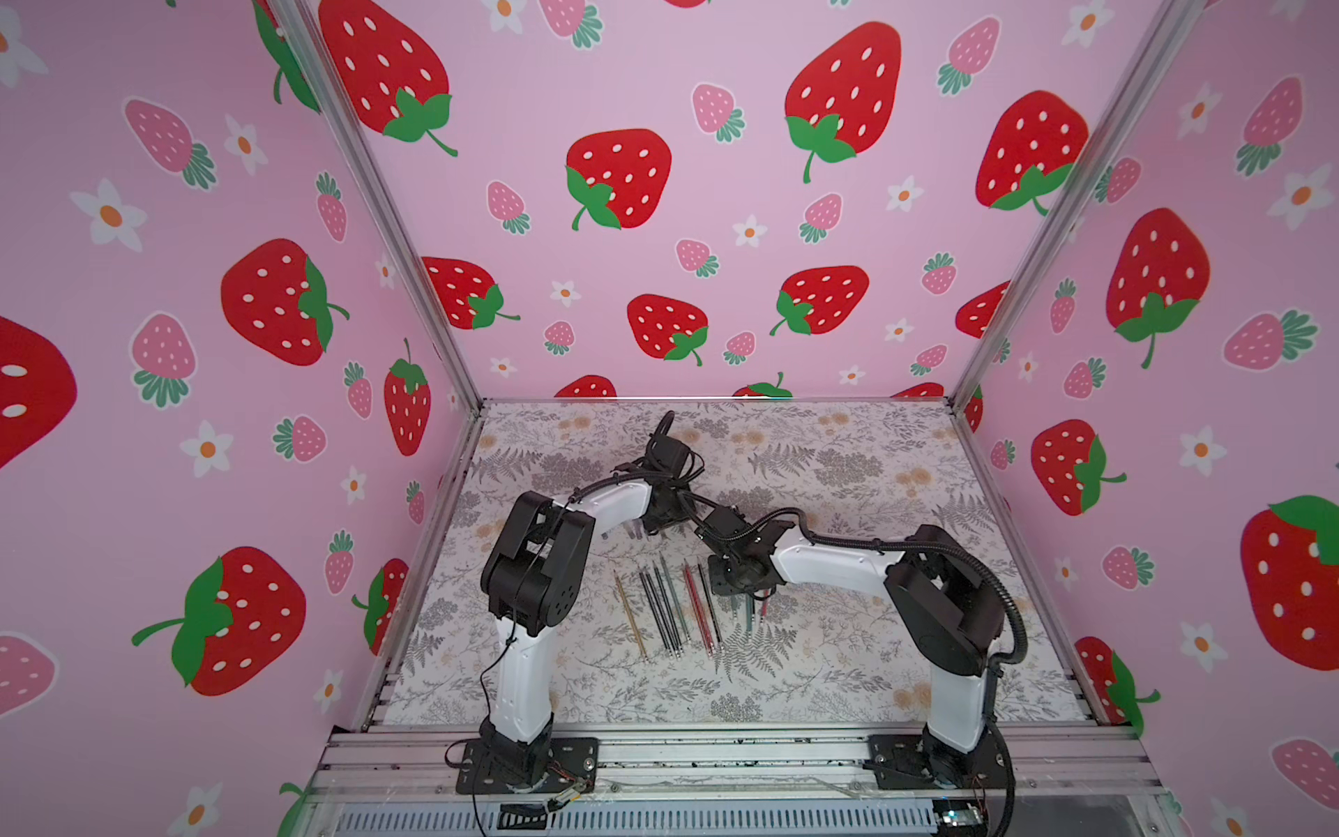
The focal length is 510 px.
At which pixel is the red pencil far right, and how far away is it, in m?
(705, 629), 0.887 m
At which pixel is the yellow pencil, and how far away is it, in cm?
(621, 586), 94.1 cm
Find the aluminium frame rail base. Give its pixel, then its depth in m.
(376, 779), 0.758 m
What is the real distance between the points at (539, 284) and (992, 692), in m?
1.007
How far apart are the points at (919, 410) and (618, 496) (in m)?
0.875
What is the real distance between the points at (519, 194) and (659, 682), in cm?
87.5
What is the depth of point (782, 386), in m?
1.242
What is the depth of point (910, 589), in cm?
49.3
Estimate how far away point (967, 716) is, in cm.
59.0
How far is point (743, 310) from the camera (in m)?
1.092
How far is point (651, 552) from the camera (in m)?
0.986
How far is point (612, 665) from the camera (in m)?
0.851
